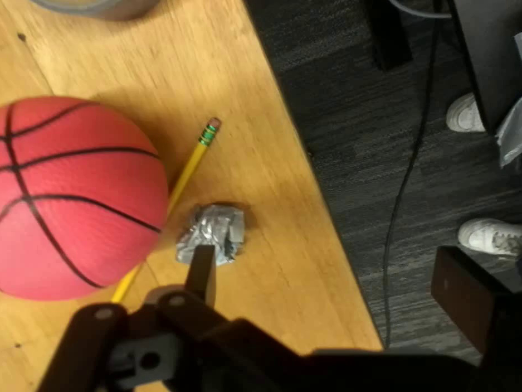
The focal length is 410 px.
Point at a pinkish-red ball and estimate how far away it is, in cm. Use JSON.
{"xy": [53, 201], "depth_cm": 19.3}
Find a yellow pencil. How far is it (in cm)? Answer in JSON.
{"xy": [191, 165], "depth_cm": 27.9}
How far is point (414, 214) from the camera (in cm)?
119.0
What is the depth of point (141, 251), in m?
0.231
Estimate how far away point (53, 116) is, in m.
0.200
